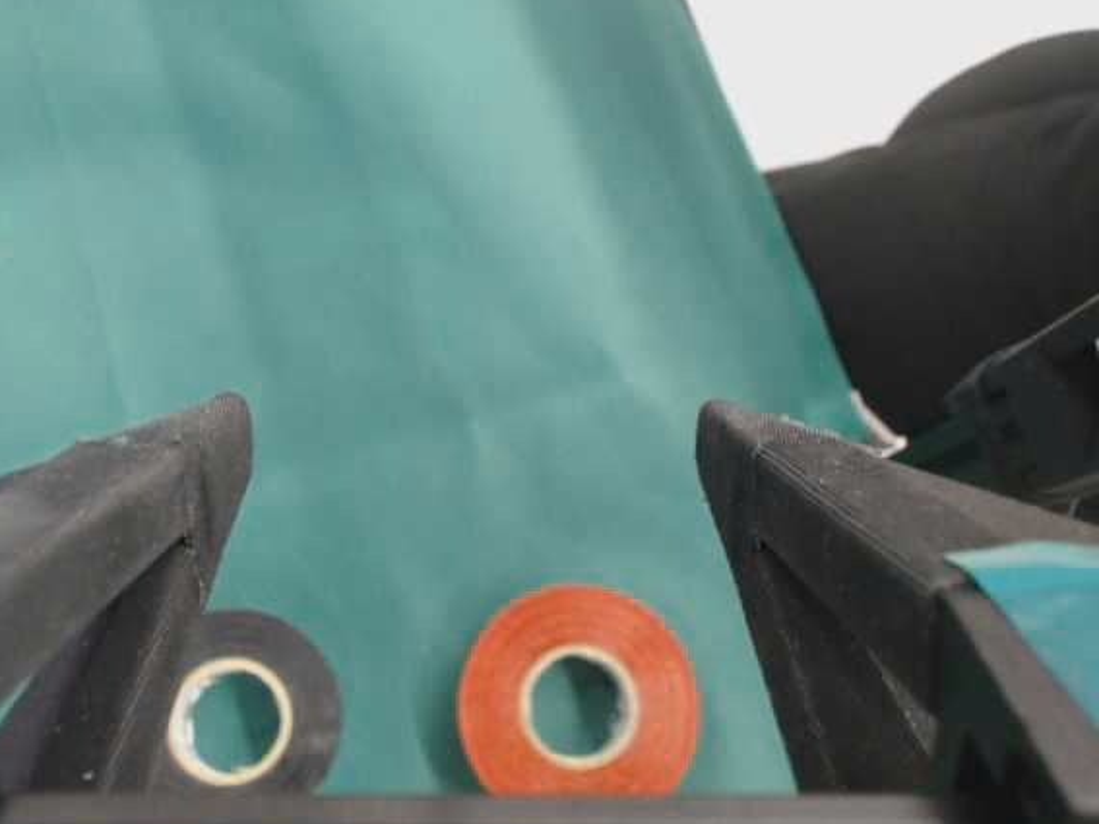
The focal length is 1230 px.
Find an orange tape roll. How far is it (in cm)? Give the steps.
Location: (601, 625)
Endpoints: (460, 690), (696, 690)
Span in the image = 696 - 460 = 236 px
Real span ≈ 7.4 cm
Distance from the camera = focal length * real span / span in the image = 1230 * 7.4 / 236 = 38.6 cm
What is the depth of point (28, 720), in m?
0.128
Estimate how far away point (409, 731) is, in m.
0.397
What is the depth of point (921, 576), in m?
0.099
